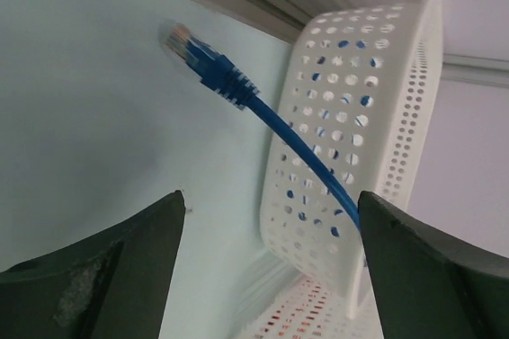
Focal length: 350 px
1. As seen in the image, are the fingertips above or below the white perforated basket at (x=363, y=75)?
below
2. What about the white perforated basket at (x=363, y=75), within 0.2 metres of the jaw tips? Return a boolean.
true
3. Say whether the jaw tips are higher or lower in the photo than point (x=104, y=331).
higher
